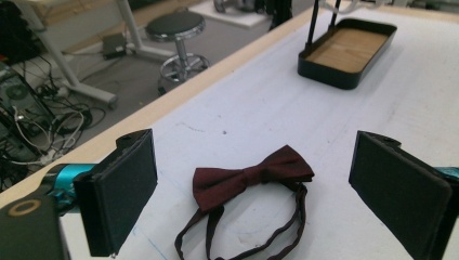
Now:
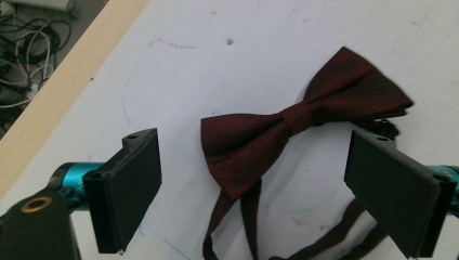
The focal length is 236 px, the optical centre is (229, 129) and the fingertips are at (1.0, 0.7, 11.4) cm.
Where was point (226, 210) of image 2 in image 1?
[197, 220]
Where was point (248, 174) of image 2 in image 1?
[217, 198]
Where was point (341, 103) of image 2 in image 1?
[277, 168]
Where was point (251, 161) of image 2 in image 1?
[220, 191]
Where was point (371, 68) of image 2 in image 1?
[300, 158]
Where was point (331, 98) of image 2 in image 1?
[272, 165]
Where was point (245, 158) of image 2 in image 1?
[216, 189]
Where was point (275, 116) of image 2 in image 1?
[239, 170]
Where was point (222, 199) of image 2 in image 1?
[197, 213]
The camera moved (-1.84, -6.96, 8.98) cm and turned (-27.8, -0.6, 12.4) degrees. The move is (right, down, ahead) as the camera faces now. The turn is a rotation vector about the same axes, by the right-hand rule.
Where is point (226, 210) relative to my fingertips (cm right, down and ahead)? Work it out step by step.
In image 1: (197, 220)
Lens distortion: small
With the camera's turn undone = (197, 220) rotated by (27.8, 0.6, -12.4) degrees = (208, 106)
Parallax in y = 106 − 210 = -104 px
Pixels from centre = 106 − 129 = -23 px
Depth = (focal length × move down − pixels from centre × move ahead) ÷ parallax = (236 × (-6.96) − (-23) × 8.98) ÷ (-104) = (-1642.56 − (-206.54)) ÷ (-104) = -1436.02 ÷ (-104) = 13.8 cm
Right of the camera = (x − centre x) × depth ÷ focal length = (226 − 229) × 13.8 ÷ 236 = -0.2 cm
Down from the camera = (y − centre y) × depth ÷ focal length = (210 − 129) × 13.8 ÷ 236 = 4.7 cm
From the fingertips = (right, down, depth) − fingertips = (-0.2, 4.7, 13.8) − (1.0, 0.7, 11.4) = (-1.2, 4.0, 2.4) cm
Would closing now pinch that exact spot? no
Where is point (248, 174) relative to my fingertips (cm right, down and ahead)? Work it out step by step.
In image 1: (217, 198)
Lens distortion: small
With the camera's turn undone = (217, 198) rotated by (27.8, 0.6, -12.4) degrees = (222, 83)
Parallax in y = 83 − 174 = -91 px
Pixels from centre = 83 − 129 = -46 px
Depth = (focal length × move down − pixels from centre × move ahead) ÷ parallax = (236 × (-6.96) − (-46) × 8.98) ÷ (-91) = (-1642.56 − (-413.08)) ÷ (-91) = -1229.48 ÷ (-91) = 13.5 cm
Right of the camera = (x − centre x) × depth ÷ focal length = (248 − 229) × 13.5 ÷ 236 = 1.1 cm
Down from the camera = (y − centre y) × depth ÷ focal length = (174 − 129) × 13.5 ÷ 236 = 2.6 cm
From the fingertips = (right, down, depth) − fingertips = (1.1, 2.6, 13.5) − (1.0, 0.7, 11.4) = (0.1, 1.9, 2.1) cm
Would closing now pinch that exact spot? no
